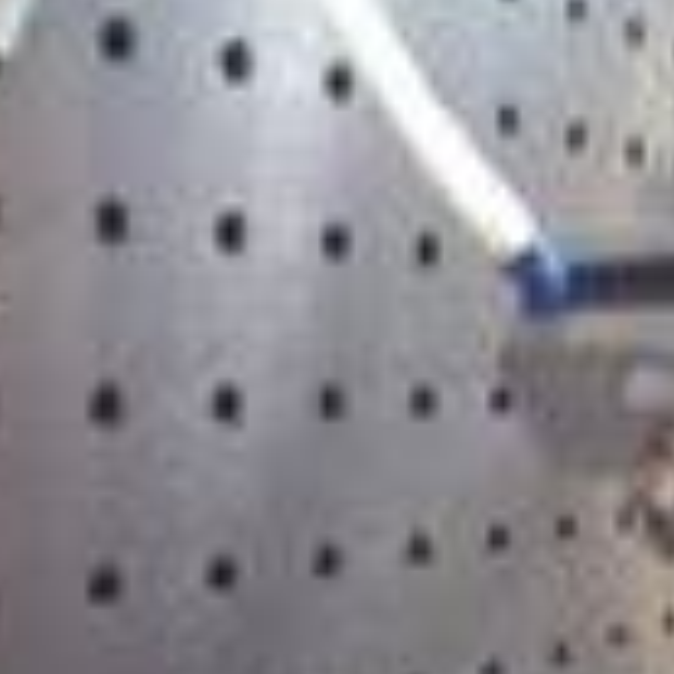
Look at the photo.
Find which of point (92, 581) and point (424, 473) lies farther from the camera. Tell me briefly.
I'd go with point (424, 473).

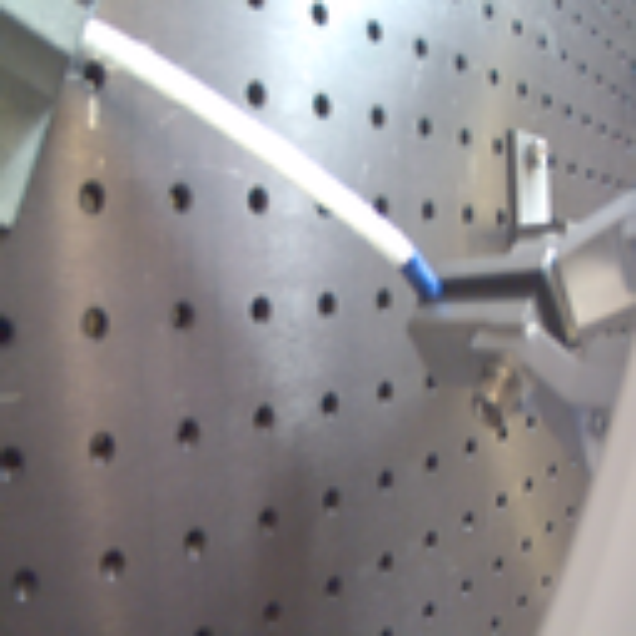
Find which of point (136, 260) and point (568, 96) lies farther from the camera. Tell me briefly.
I'd go with point (568, 96).

